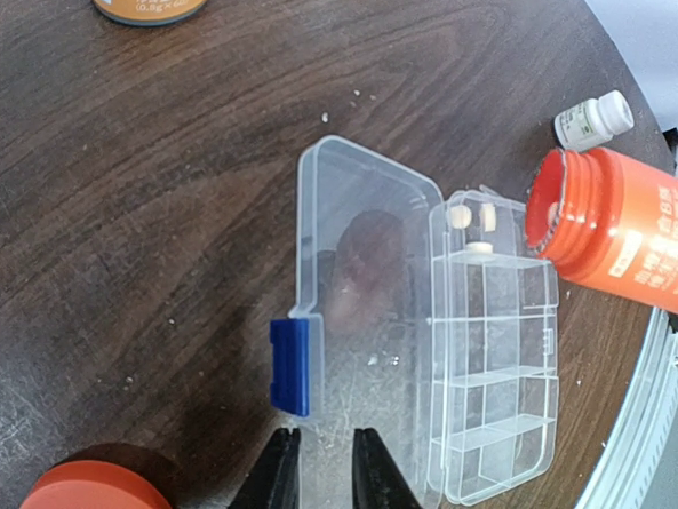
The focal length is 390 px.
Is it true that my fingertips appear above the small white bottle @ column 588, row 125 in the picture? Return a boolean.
false
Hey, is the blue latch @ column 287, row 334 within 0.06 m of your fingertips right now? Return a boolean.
true
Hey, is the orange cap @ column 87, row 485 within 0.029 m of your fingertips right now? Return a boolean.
false
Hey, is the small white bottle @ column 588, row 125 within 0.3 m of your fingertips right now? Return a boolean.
true
